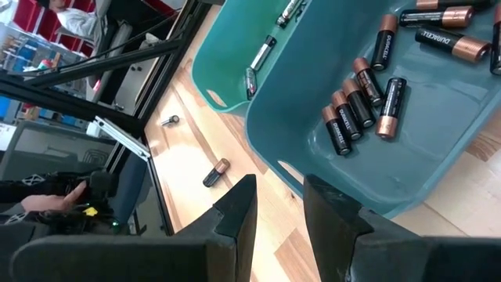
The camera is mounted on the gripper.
<question>Would getting the dark battery at pixel (397, 83) to the silver-and-black battery at pixel (270, 42) involve moving it closer to the camera or farther from the camera?</question>
<answer>Farther.</answer>
<question>Taking the dark battery at pixel (397, 83) as the fixed target, in which direction, right or left, must the silver-and-black battery at pixel (270, 42) travel within the frame?</question>
<answer>Right.</answer>
